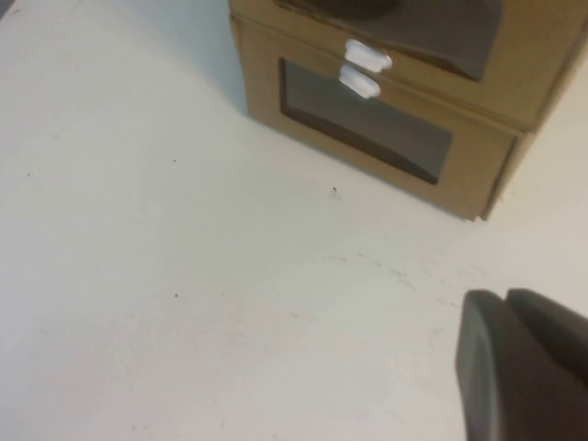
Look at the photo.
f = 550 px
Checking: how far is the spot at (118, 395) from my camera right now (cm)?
50.7
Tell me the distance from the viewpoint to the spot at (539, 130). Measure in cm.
42.3
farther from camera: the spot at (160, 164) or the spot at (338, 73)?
spot at (160, 164)
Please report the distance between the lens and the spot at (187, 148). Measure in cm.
63.0
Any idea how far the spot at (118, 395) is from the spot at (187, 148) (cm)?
27.6
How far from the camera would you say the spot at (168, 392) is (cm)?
50.3
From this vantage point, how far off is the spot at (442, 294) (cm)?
51.6
